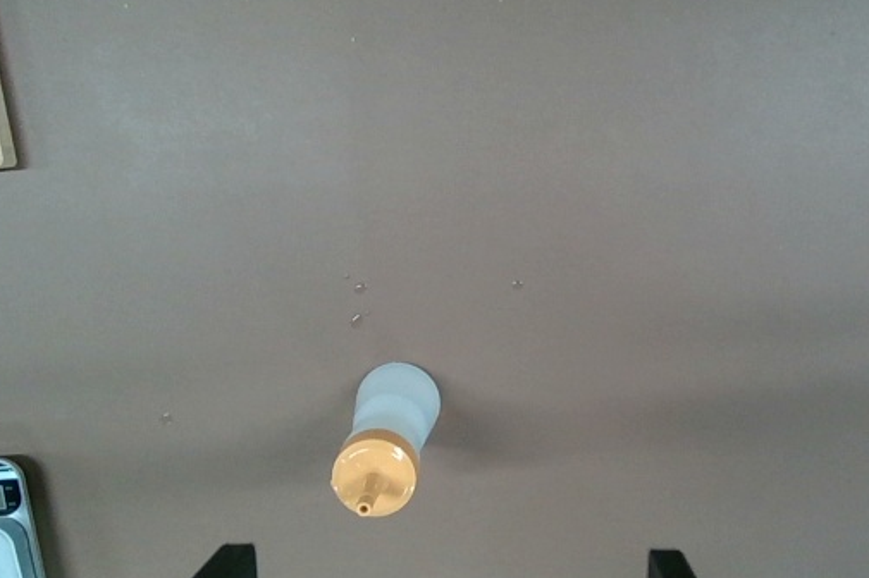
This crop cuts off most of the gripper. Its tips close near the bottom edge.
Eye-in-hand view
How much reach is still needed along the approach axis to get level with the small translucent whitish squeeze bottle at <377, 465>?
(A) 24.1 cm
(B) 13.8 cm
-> A
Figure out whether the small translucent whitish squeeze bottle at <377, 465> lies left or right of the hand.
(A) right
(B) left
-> B
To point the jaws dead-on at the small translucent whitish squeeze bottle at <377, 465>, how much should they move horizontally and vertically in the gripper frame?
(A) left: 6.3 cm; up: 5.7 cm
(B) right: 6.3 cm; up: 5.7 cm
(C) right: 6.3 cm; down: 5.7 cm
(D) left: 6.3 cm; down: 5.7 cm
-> D
